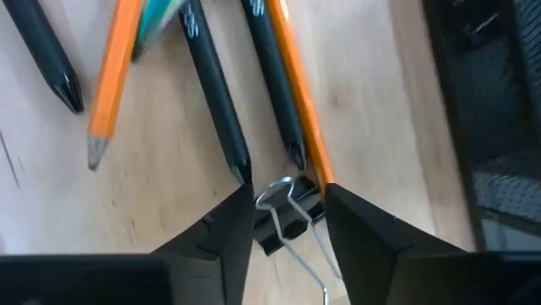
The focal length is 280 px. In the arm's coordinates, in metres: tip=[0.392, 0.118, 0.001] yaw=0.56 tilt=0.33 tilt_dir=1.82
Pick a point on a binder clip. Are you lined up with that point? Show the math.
Binder clip: pixel (286, 219)
Where the gripper would land: (290, 193)
Offset right in the picture: about -0.001 m
Offset up in the picture: about -0.011 m
Picture right, in the arm's axes = (cos(yaw), sin(yaw)) = (cos(0.56), sin(0.56)) = (0.847, 0.531)
Picture up, in the arm's axes = (-sin(yaw), cos(yaw)) = (-0.531, 0.847)
Move = offset right * picture right + offset up * picture up = -0.001 * (0.847, 0.531) + (-0.011) * (-0.531, 0.847) = (0.005, -0.010) m
Goal = tip + move = (0.392, 0.118) + (0.005, -0.010) = (0.397, 0.108) m
Length of the move = sqrt(0.005^2 + (-0.010)^2) = 0.011 m
Lined up (within 0.02 m)? 0.011 < 0.02, so yes
